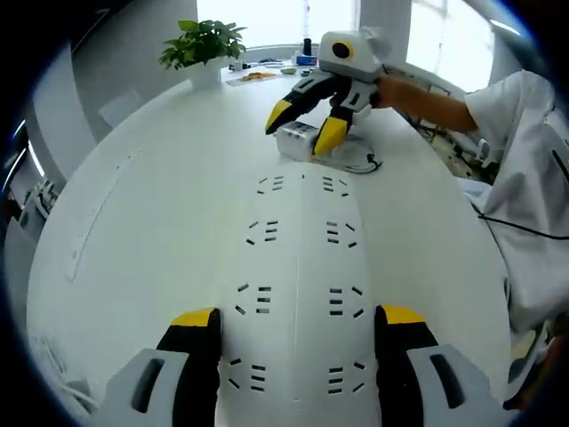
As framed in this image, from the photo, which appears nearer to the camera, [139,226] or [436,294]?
[436,294]

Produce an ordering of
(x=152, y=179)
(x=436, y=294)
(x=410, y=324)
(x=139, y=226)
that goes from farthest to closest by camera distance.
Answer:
(x=152, y=179)
(x=139, y=226)
(x=436, y=294)
(x=410, y=324)

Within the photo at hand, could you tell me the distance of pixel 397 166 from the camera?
0.212 metres

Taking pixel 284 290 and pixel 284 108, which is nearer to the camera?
pixel 284 290

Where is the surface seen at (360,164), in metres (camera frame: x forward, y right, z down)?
(0.211, 0.083, -0.070)

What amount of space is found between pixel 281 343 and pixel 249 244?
6.5 centimetres

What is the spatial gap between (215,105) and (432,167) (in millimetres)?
489

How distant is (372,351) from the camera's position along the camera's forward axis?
0.077 meters

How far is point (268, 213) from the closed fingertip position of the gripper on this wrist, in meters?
0.060

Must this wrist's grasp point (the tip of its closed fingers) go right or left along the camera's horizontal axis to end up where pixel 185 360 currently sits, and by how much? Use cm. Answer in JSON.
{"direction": "left", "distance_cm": 4.2}

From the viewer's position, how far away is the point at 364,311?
0.300 ft

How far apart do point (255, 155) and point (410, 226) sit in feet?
0.644

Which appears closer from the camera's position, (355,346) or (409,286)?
(355,346)

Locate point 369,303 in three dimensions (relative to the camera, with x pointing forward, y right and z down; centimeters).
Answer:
(9.5, 4.4, 4.7)

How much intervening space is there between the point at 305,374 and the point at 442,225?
0.628 ft

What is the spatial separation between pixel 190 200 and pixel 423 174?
292 mm

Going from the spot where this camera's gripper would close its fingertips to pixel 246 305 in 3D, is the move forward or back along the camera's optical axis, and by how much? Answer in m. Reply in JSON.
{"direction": "back", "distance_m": 0.031}

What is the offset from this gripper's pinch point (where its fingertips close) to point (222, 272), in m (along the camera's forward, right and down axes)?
(0.011, -0.052, -0.011)

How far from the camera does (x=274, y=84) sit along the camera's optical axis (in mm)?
484

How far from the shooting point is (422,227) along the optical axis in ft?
0.512

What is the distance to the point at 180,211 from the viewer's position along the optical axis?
174mm

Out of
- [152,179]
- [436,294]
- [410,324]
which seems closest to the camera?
[410,324]

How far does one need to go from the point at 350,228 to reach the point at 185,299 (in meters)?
0.138

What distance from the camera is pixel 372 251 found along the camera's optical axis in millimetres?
144

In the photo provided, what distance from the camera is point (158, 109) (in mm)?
488

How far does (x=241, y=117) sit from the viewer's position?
0.308m

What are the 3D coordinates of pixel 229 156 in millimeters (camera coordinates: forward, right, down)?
(228, -83, -87)
